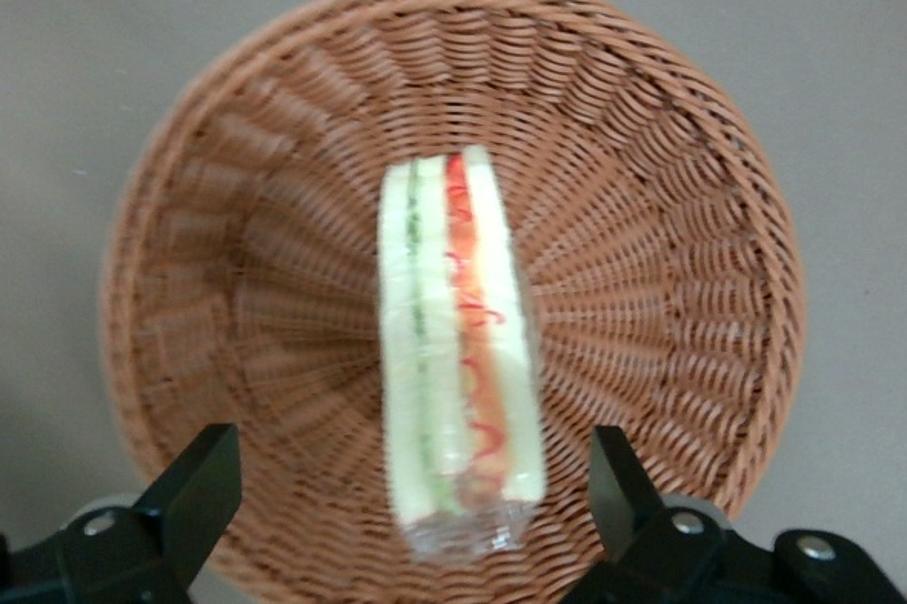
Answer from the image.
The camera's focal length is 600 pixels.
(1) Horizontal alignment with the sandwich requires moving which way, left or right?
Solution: right
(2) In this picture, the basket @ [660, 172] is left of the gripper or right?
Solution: right
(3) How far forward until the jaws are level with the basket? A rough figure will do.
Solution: 0.12 meters
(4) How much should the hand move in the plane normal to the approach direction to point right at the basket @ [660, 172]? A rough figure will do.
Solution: right: 0.10 meters, then up: 0.07 meters
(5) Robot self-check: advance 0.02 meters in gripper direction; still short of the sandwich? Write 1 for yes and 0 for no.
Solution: 1
